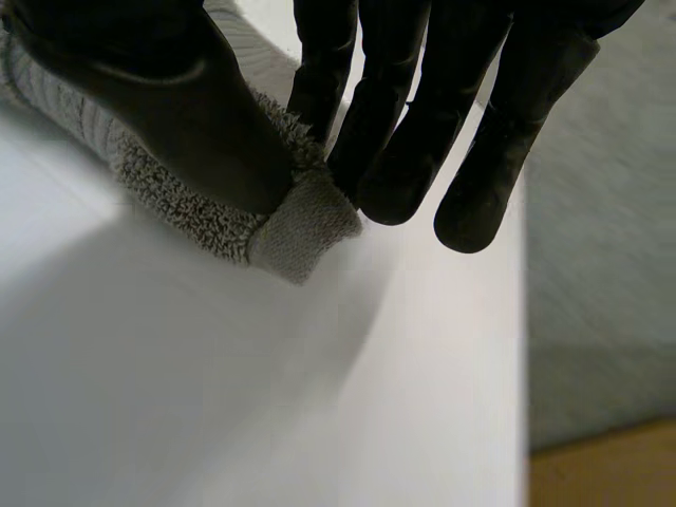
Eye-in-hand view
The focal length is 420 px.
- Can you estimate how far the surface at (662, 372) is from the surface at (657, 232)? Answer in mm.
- Around 240mm, point to point.
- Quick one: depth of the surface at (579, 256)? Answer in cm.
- The surface at (579, 256) sits about 62.5cm away.
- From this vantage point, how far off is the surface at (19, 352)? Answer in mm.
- Its depth is about 123mm.
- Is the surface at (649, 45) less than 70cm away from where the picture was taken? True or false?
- true
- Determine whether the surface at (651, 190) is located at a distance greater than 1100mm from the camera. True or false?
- false
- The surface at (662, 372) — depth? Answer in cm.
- Close to 64.5cm.
